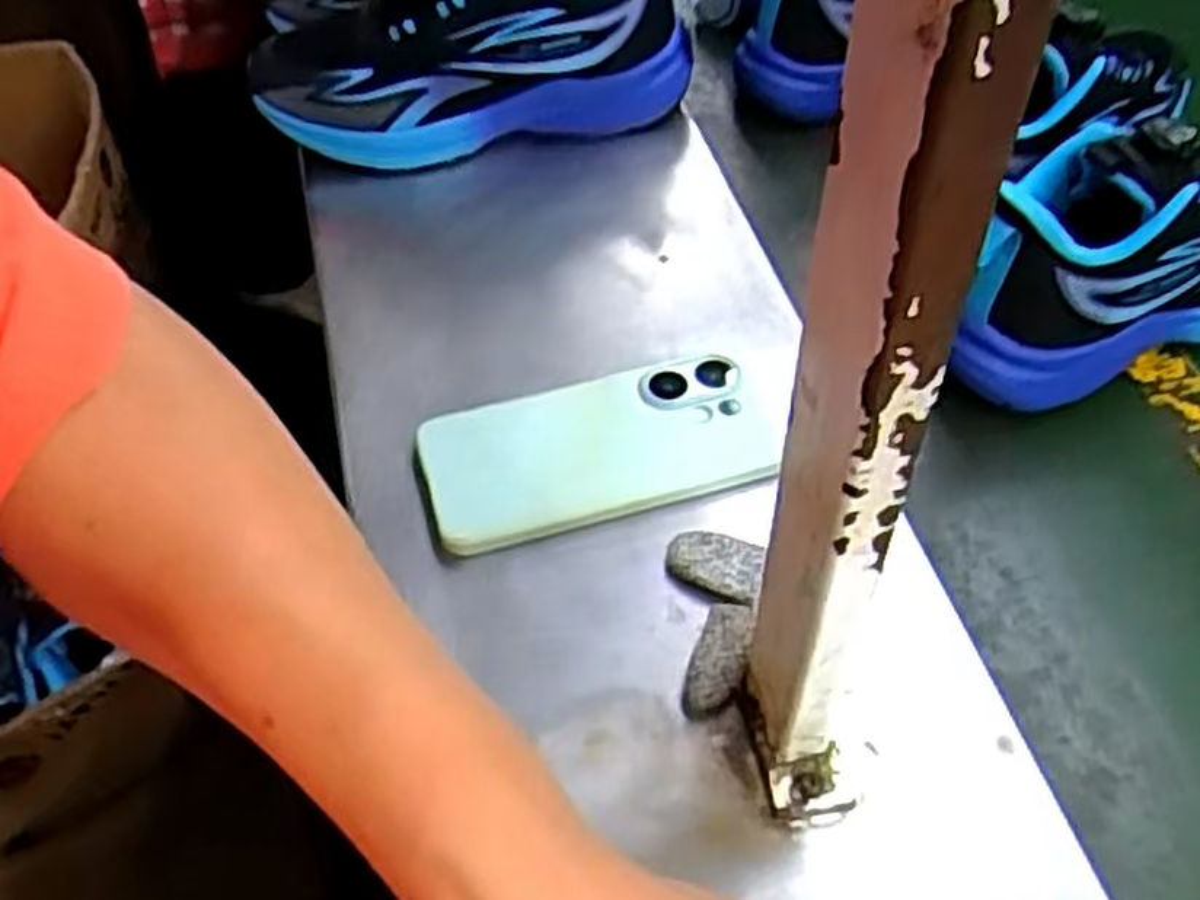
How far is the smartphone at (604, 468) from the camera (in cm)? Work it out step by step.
Opposite edges: (426, 492), (788, 405)
Real span across the line of sight ≈ 17.4 cm
Span in pixels = √((788 − 426)² + (492 − 405)²) = 372 px
Focal length ≈ 1130 px
Distance from the camera = focal length × real span ÷ span in pixels = 1130 × 17.4 ÷ 372 = 52.9 cm
